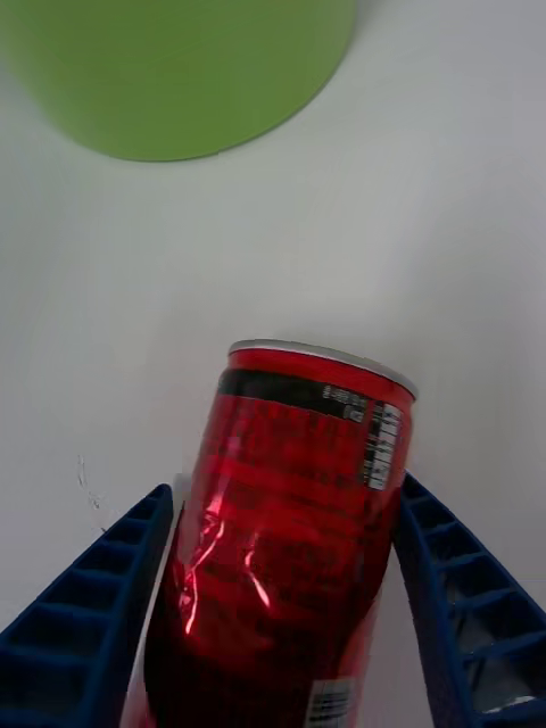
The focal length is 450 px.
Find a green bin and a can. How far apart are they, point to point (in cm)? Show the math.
Green bin: at (131, 80), depth ≈ 14.4 cm
Can: at (273, 577), depth ≈ 9.2 cm
Offset across the image ≈ 14.5 cm
Depth offset = 14.4 − 9.2 = 5.2 cm
Straight-line distance = √(offset across the image² + depth offset²) = √(14.5² + 5.2²) = 15.4 cm
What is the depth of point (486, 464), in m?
0.137
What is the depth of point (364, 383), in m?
0.102
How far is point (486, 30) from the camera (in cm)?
17.7
